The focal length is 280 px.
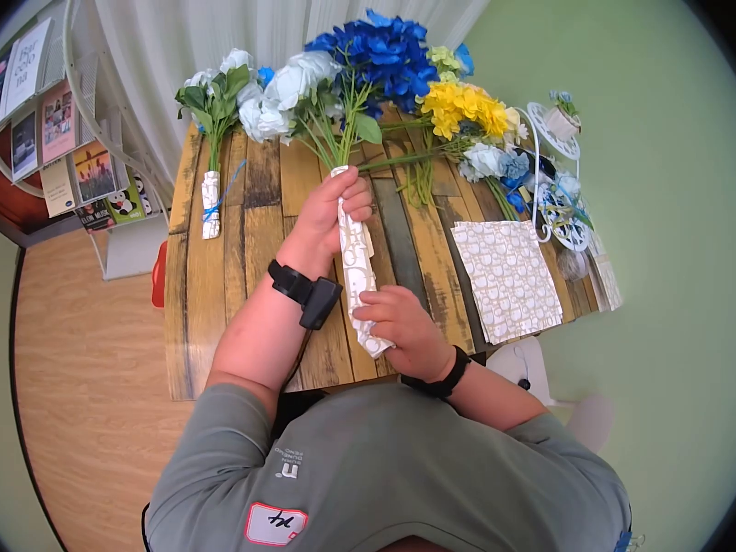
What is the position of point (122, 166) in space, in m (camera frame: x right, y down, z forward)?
(-0.773, -0.361, 0.594)

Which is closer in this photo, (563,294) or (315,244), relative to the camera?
(315,244)

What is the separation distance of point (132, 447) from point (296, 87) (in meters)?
1.570

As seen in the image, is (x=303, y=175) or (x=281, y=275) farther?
(x=303, y=175)

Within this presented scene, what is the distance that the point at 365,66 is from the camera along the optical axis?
35.7 centimetres

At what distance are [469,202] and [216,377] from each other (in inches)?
25.45

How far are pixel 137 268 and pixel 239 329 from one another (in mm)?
1188

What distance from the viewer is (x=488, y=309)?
0.556 metres

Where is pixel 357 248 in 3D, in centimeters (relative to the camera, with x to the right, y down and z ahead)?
(-1.4, -3.6, 37.2)

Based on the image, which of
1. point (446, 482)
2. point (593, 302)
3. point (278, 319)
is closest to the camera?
point (446, 482)

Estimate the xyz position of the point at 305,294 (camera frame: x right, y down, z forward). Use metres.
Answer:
(-0.082, 0.024, 0.367)

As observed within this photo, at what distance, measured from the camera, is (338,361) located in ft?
1.530

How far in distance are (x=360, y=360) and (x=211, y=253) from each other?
0.339 m

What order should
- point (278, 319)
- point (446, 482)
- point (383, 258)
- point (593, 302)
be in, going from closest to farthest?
1. point (446, 482)
2. point (278, 319)
3. point (383, 258)
4. point (593, 302)

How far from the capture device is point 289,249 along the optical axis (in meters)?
0.371

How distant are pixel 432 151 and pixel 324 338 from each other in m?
0.512

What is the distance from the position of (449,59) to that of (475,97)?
0.198 metres

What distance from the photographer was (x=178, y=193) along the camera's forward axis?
0.498 metres

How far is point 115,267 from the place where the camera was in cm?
98.0

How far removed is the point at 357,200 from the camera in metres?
0.376

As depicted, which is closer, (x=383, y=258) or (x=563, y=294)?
(x=383, y=258)

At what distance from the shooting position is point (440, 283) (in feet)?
1.811

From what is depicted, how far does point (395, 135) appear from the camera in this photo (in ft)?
2.233
